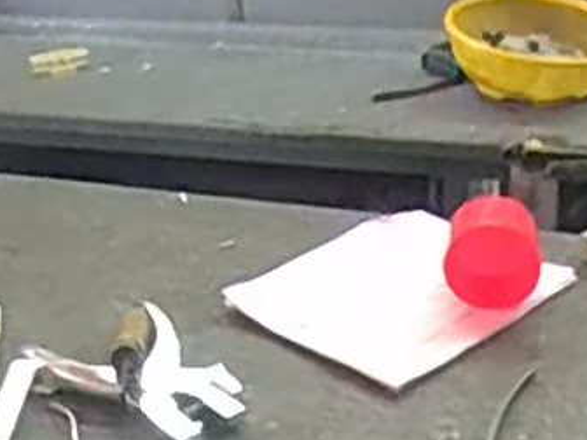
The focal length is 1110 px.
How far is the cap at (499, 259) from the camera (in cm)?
79.6
